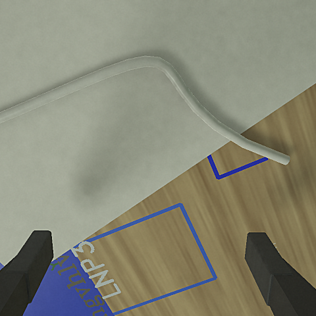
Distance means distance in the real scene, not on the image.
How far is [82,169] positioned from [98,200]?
2.1cm

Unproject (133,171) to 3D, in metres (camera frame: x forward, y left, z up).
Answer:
(0.175, 0.014, -0.007)

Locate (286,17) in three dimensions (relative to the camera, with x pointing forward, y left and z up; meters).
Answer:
(0.151, -0.060, 0.066)

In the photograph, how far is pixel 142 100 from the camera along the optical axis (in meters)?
0.16

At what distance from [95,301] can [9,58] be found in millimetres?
156

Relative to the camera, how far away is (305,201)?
0.18 m

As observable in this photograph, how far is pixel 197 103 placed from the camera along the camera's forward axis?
15.9cm

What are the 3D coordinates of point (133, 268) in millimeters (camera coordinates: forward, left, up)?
(198, 16, -69)

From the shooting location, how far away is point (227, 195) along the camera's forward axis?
0.18 metres

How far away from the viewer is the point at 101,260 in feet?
0.64

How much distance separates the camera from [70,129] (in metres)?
0.17

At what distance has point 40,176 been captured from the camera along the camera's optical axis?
175mm

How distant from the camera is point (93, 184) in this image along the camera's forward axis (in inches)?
6.98

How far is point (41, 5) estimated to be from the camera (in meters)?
0.15
